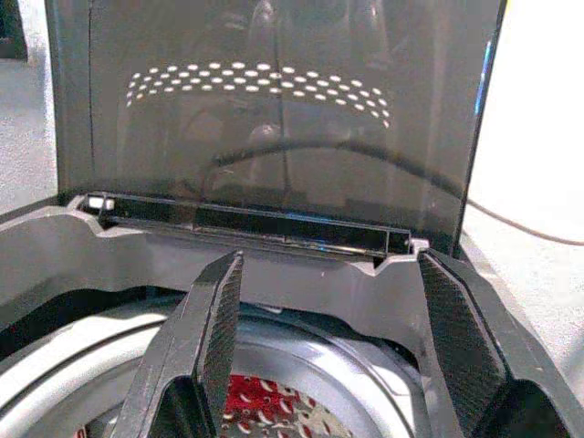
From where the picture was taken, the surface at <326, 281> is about 0.374 meters away.
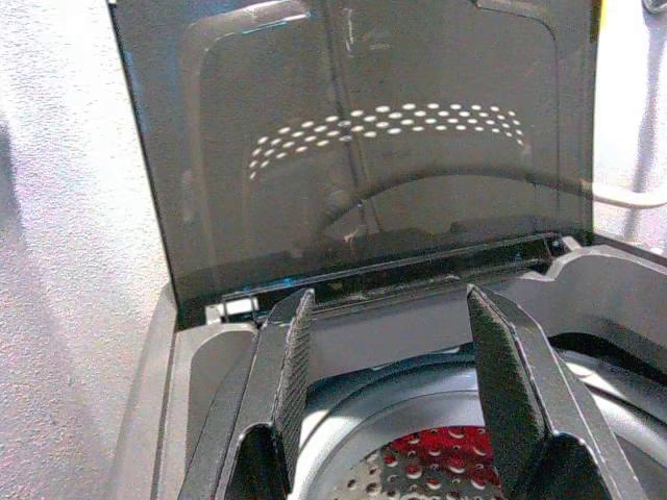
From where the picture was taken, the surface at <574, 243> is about 0.440 meters away.
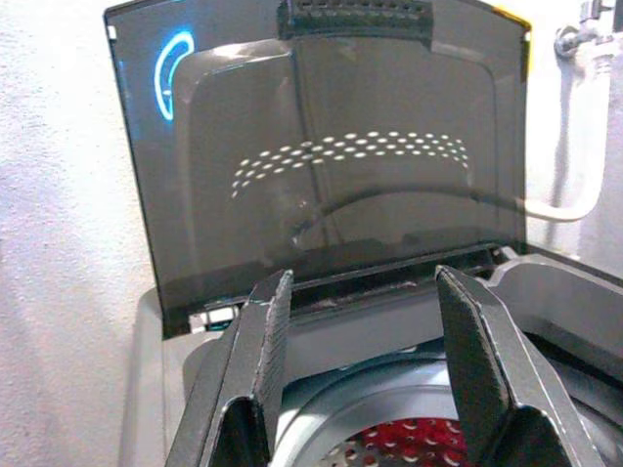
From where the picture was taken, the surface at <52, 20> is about 0.418 meters away.
